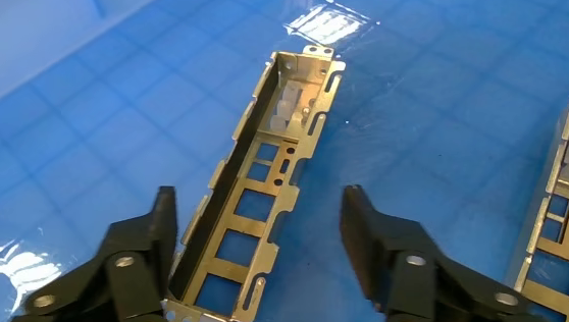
Depth estimate for the surface at (322, 175), please.
a) 98 millimetres b) 422 millimetres c) 203 millimetres d) 47 millimetres
c

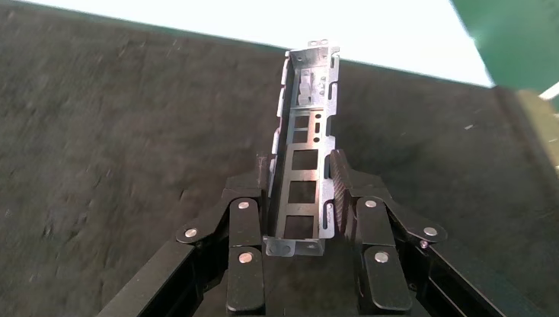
Depth estimate for the surface at (142, 215), please.
a) 78 millimetres b) 325 millimetres c) 38 millimetres d) 159 millimetres
d

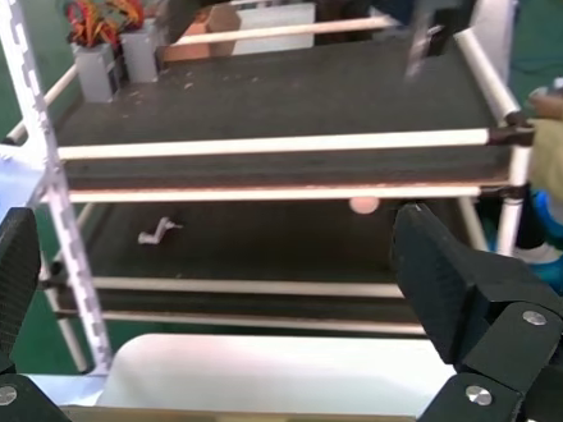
Depth estimate for the surface at (445, 293), please.
a) 245 millimetres b) 138 millimetres
b

